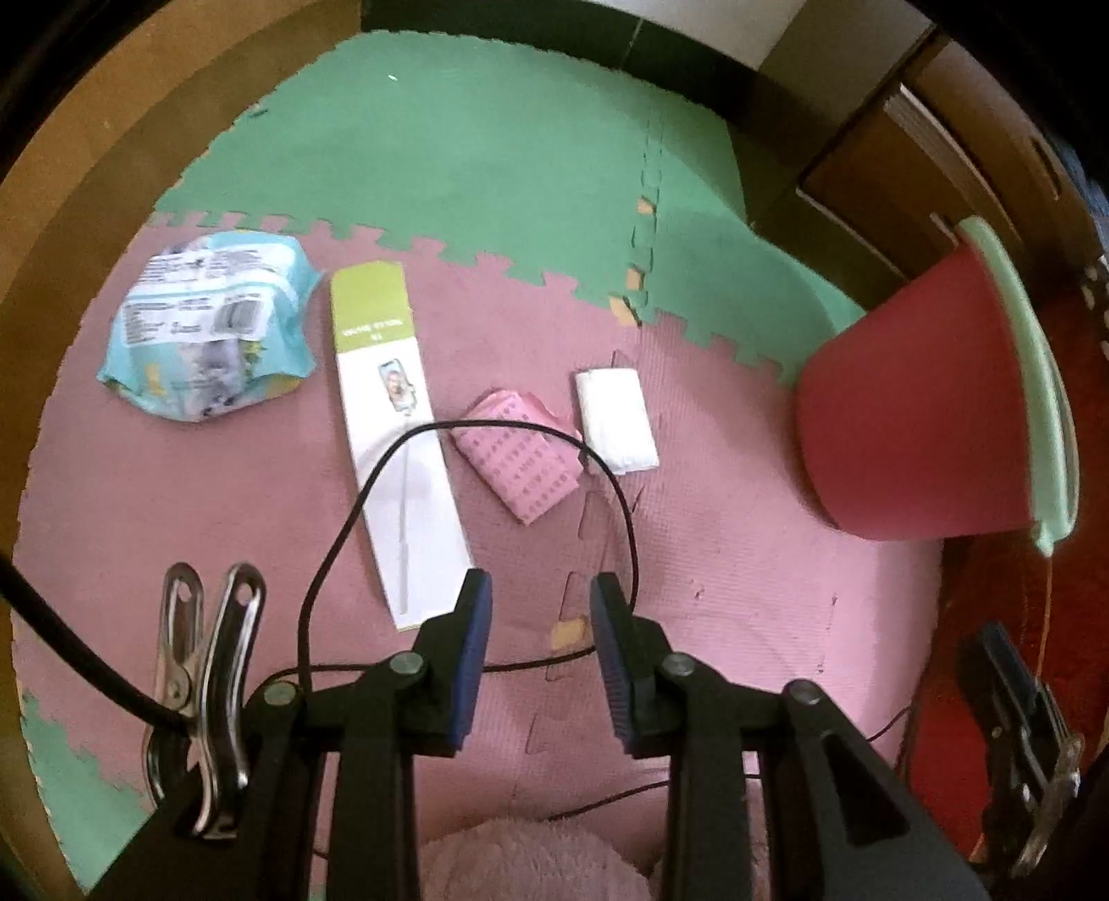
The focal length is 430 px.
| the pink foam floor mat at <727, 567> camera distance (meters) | 0.307 |
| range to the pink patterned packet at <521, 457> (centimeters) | 28.4 |
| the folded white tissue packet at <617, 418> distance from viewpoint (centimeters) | 30.1 |
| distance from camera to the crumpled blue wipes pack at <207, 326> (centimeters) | 20.8 |
